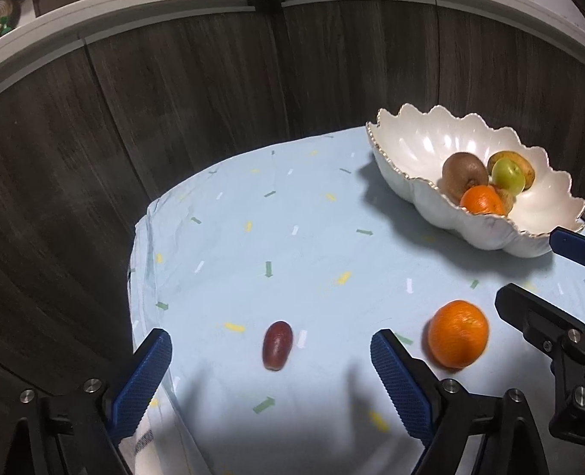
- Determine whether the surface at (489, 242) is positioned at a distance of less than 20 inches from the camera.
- yes
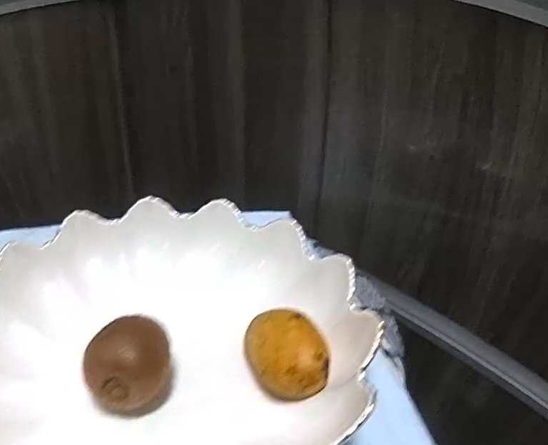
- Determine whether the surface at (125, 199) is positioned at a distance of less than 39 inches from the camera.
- yes
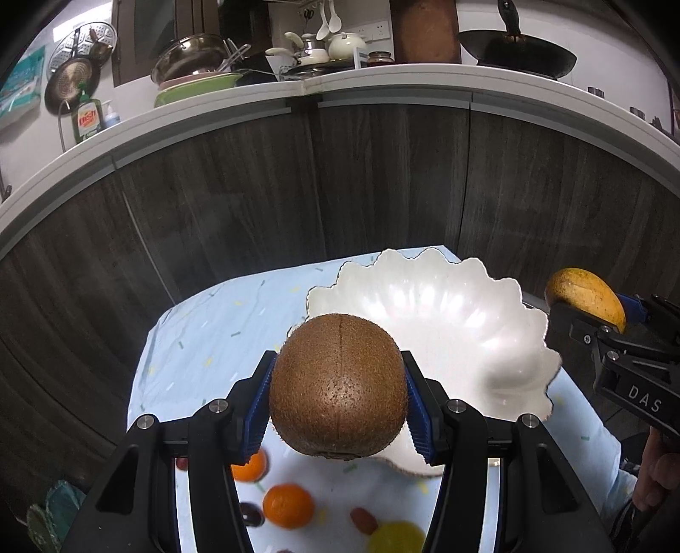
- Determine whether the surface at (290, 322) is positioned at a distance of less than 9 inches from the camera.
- no
